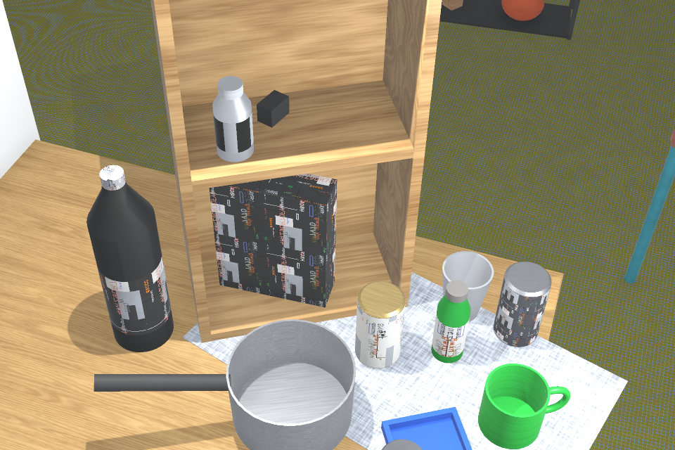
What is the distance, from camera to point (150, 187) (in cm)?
159.9

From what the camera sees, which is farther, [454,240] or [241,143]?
[454,240]

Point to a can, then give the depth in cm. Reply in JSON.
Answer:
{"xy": [379, 324], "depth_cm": 126.2}

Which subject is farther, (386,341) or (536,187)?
(536,187)

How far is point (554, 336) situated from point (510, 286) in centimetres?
92.8

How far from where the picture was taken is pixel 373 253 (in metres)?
1.477

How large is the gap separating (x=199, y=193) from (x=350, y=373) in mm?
347

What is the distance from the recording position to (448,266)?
1381 mm

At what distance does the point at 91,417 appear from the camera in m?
1.274

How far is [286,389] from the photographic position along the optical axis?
1.306m

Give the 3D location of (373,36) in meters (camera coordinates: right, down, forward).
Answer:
(0.047, -0.251, 1.239)

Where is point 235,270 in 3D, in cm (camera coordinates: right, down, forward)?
(-15.2, 6.8, 138.9)

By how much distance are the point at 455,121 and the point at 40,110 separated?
1.216 meters

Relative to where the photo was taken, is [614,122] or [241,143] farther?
[614,122]

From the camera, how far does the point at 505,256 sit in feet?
7.686

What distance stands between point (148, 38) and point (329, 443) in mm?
2066

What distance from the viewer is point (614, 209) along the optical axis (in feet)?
8.111

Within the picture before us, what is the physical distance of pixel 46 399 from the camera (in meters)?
1.293
